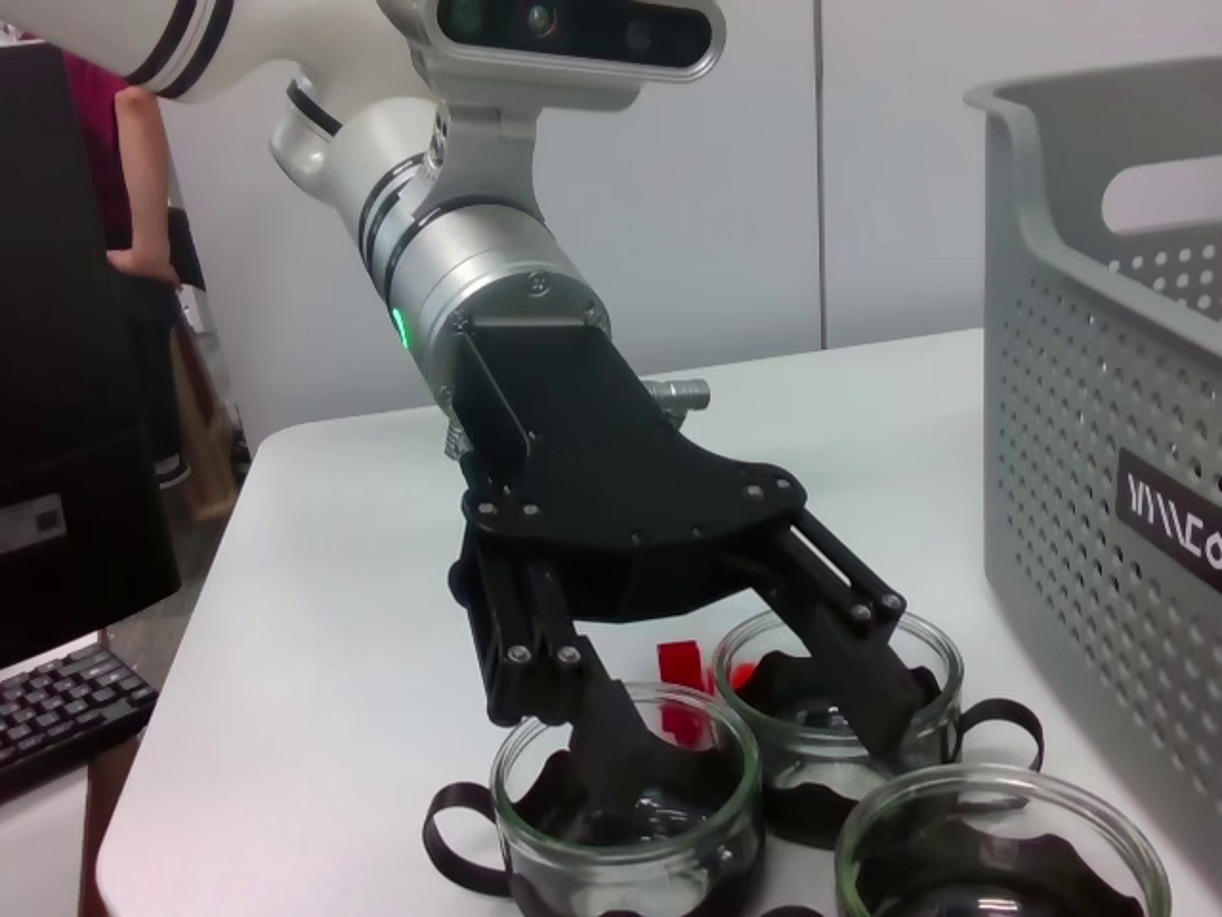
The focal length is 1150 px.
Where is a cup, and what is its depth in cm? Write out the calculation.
Location: (986, 839)
Edges: (839, 840), (1148, 840)
Size in pixels = 1148 - 839 = 309 px
True size ≈ 7.5 cm
Depth = focal length × true size / size in pixels = 1150 × 7.5 / 309 = 27.9 cm
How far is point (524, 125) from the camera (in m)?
0.34
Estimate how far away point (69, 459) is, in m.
0.69
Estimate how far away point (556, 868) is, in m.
0.30
